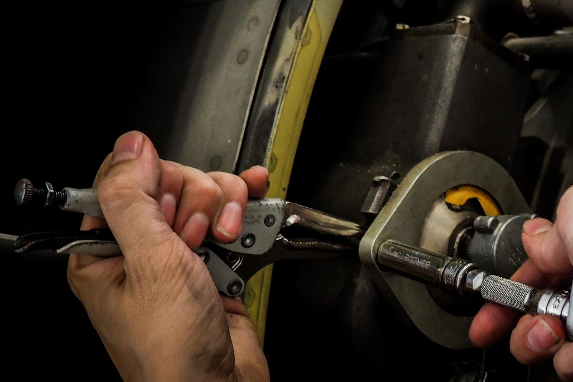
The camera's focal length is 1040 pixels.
From the camera, how far is the knurled metal grip?
Answer:
45.1 cm
depth from camera for the spot at pixel 394,0
Answer:
68.8 cm
Depth estimate for the metal flange, please.
Answer:
52.6 cm
Camera distance of the spot at pixel 65,312?
Answer:
54.0 cm
Is the spot at pixel 155,21 less than 80 cm out from the lens? Yes or no?
Answer:
yes
Checking: how far is the metal flange at 409,231 from the knurled metal grip at 506,292?
Answer:
8.7 cm
Compute the depth of the spot at pixel 282,158 in camera coordinates.
Answer:
52.7 cm
Say how far the spot at pixel 155,21 is from the spot at pixel 282,158.
Answer:
12.2 cm
